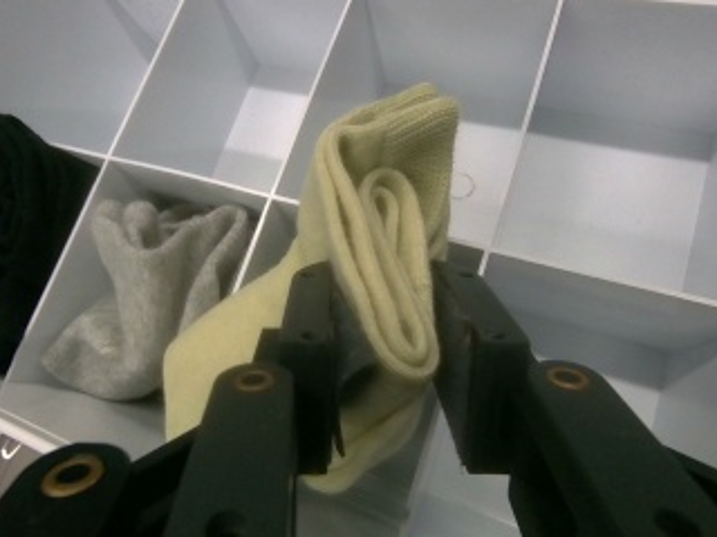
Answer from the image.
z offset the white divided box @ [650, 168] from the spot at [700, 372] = 4.2 centimetres
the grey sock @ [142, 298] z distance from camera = 12.9 centimetres
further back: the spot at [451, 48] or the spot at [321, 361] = the spot at [451, 48]
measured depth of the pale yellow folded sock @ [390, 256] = 9.1 centimetres
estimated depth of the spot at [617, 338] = 15.5 centimetres
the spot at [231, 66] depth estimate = 20.2 centimetres
